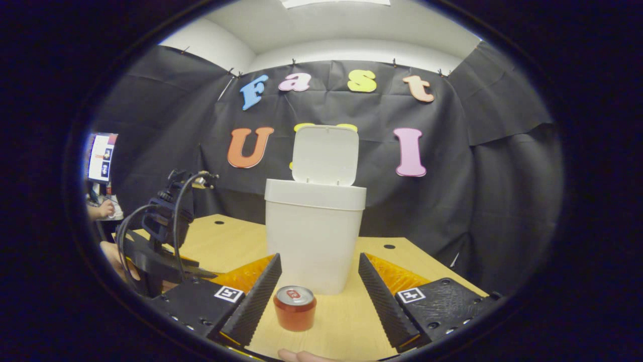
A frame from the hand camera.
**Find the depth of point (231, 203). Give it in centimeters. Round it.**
About 87 cm.

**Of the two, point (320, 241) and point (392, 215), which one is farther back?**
Point (392, 215).

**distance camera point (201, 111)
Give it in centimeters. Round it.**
About 77 cm.

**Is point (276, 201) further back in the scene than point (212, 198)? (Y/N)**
N.

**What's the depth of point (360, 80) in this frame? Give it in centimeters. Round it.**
About 81 cm.

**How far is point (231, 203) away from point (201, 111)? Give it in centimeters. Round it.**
About 80 cm.

